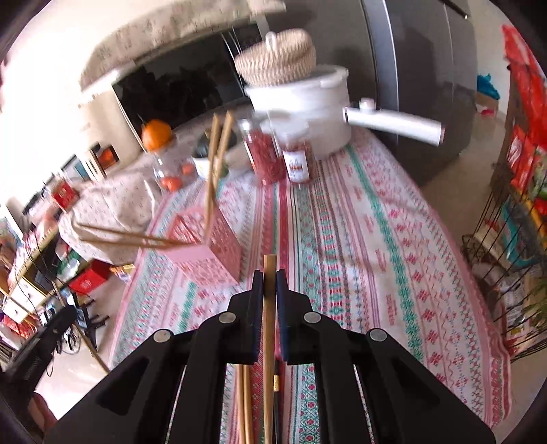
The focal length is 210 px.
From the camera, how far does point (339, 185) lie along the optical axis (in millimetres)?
377

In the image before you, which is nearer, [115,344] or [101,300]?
[115,344]

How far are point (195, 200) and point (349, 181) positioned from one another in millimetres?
339

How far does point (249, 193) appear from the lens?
0.430 m

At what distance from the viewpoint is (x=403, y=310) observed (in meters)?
0.202

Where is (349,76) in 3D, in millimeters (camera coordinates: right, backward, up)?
(234, -471, 438)

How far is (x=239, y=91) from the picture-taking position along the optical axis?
21.08 inches

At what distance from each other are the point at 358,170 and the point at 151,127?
0.480 metres

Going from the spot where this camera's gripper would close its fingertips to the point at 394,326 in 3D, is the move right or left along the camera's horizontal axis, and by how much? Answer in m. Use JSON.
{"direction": "right", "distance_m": 0.144}

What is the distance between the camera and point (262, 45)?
339 millimetres

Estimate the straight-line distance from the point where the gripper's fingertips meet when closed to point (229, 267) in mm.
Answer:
162

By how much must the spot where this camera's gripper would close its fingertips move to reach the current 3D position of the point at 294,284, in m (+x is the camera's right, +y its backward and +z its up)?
(0.032, -0.145, -0.042)

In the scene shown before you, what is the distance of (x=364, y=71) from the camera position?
0.411m

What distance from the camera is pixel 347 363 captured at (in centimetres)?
5.0

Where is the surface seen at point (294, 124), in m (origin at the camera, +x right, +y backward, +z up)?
(0.043, -0.338, 0.178)

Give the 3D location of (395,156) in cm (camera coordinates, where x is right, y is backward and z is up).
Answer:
(35.6, -49.8, 19.7)

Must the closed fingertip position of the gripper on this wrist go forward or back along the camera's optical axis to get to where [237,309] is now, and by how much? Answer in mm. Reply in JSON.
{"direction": "back", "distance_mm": 49}

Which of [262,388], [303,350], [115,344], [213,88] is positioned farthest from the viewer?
[213,88]

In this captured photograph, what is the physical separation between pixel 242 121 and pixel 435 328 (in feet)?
1.405

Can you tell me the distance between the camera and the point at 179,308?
0.292m

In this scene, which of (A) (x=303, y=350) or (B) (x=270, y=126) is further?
(B) (x=270, y=126)

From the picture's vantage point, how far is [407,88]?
36.1cm

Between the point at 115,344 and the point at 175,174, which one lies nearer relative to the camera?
the point at 115,344

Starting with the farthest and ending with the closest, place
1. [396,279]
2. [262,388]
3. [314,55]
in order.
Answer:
[314,55]
[396,279]
[262,388]

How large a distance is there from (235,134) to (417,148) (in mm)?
554

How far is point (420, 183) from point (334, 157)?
1.603 ft

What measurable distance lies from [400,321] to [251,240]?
0.257 meters
